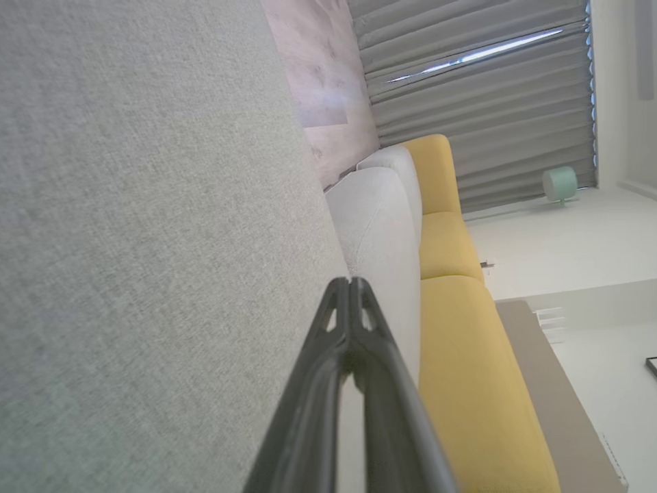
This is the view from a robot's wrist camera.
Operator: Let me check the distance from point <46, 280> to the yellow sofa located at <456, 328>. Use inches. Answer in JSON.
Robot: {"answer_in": 52.4}
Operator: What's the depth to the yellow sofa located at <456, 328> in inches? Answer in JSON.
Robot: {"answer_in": 49.7}
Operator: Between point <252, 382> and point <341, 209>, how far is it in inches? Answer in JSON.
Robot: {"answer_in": 27.9}
